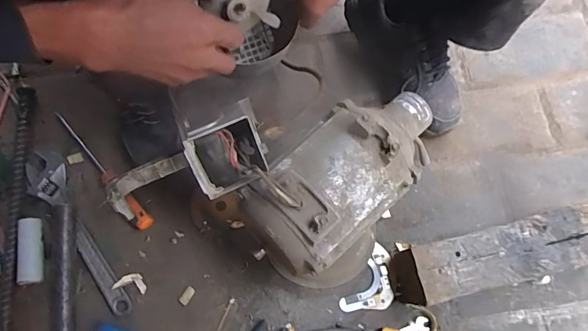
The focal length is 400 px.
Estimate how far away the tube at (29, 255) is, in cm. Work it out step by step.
Opposite edges: (30, 217), (29, 284)
Physical size ≈ 9.9 cm
Size in the image = sqrt((30 - 29)^2 + (284 - 217)^2) = 67 px
Distance = focal length * physical size / size in the image = 400 * 9.9 / 67 = 59.1 cm
